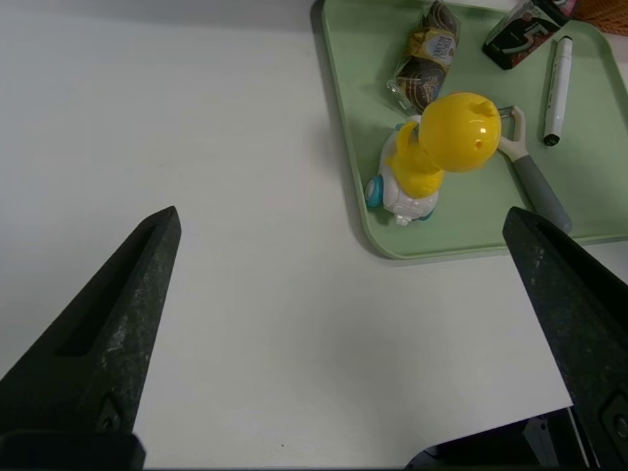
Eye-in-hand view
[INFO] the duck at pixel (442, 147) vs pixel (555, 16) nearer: the duck at pixel (442, 147)
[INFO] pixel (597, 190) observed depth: 18.6 inches
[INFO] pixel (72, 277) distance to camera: 11.0 inches
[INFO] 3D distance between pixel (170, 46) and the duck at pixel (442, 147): 9.1 inches
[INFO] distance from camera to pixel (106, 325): 3.1 inches
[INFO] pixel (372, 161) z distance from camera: 15.1 inches
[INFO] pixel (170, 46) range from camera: 13.8 inches
